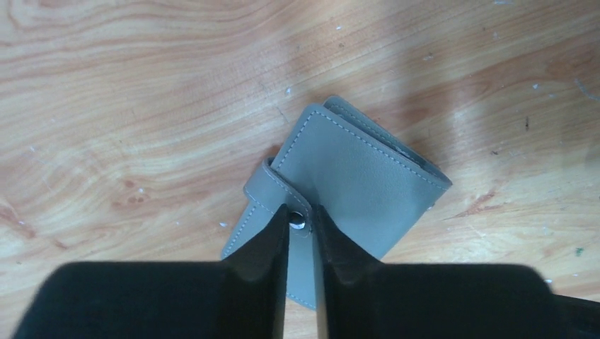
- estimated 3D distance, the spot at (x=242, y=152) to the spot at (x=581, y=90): 6 inches.
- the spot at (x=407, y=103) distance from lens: 6 inches.
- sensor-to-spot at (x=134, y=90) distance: 6 inches.
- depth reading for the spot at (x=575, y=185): 6 inches.
